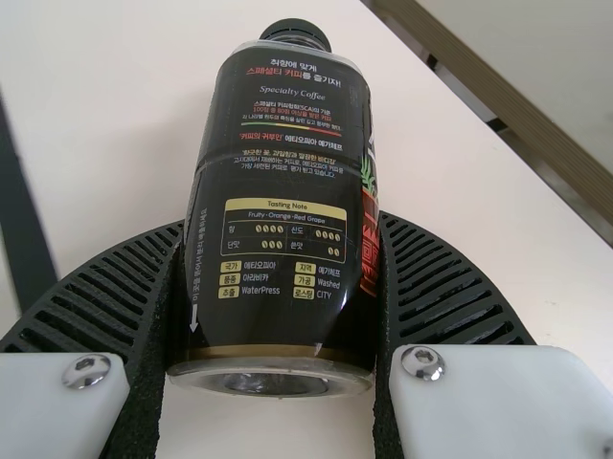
> how far apart the bottle at (279, 316) and point (189, 14)
Around 30.8 cm
> From point (442, 314), how far is point (579, 324)?
Around 19.4 cm
> From the camera, how far is point (37, 272)?
Around 18.8 cm
> I need to know if point (189, 14) is closer than 16 cm to the camera.
No
> What depth does the camera see point (579, 324) at?
Around 21.9 cm
> What's the length of the vector from point (37, 272) to point (339, 417)?
Around 16.6 cm
